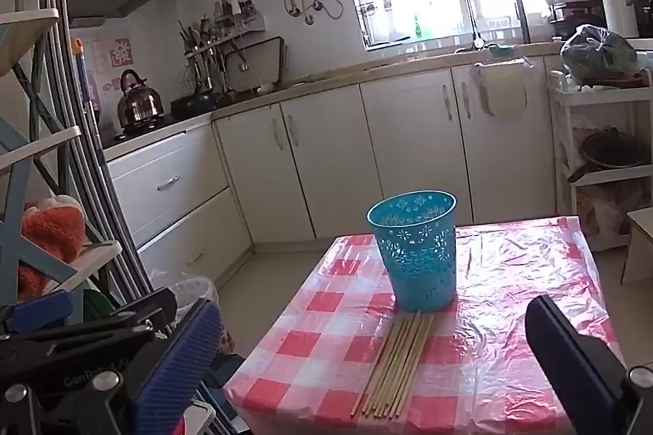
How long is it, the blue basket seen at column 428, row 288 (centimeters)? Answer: About 19.2 centimeters.
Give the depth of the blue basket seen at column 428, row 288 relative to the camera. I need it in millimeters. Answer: About 535 millimeters.
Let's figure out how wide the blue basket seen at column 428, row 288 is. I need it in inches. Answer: About 4.4 inches.
